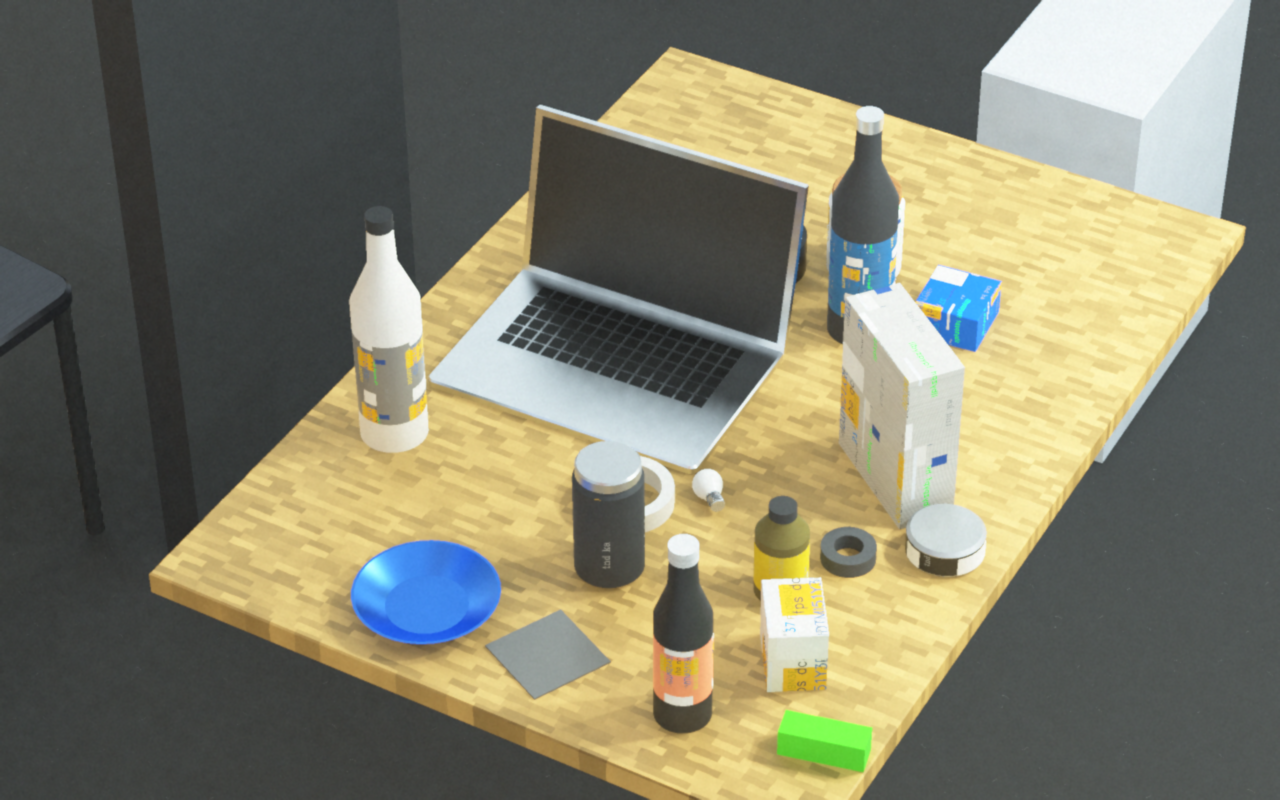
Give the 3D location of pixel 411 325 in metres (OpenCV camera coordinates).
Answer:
(-0.246, -0.080, 3.442)

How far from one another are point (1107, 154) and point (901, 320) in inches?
49.93

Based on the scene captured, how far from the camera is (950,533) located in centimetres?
338.4

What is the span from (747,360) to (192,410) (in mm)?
1195

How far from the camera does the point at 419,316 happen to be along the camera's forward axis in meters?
3.455

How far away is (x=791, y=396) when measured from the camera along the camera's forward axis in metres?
3.611

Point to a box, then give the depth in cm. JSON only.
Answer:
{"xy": [794, 634], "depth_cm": 320.7}

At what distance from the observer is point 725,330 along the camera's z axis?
367.6 cm

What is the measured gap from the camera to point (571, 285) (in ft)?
12.298

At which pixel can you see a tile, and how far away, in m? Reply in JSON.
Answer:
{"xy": [547, 654], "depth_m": 3.295}

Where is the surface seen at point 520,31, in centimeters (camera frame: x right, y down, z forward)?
(-21.8, -67.2, 583.2)

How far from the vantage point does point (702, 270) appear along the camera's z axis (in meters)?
3.658

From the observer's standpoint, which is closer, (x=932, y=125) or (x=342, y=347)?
(x=342, y=347)

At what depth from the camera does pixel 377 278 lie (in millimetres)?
3408

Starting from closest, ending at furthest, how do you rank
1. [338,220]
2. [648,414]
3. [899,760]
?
[648,414], [899,760], [338,220]

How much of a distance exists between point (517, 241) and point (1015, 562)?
0.780 m

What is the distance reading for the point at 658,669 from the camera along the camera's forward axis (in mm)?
3171

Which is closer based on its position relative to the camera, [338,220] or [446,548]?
[446,548]

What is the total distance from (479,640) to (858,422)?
19.24 inches
